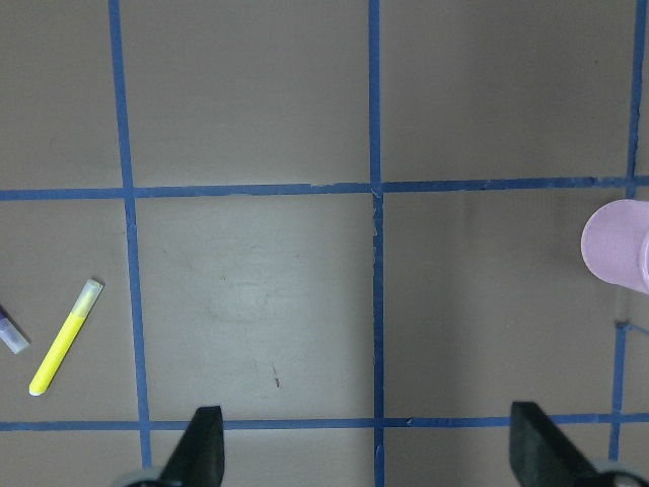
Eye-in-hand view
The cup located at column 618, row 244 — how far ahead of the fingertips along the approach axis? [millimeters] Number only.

237

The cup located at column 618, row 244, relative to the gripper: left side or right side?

right

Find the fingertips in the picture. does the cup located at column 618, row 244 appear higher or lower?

higher

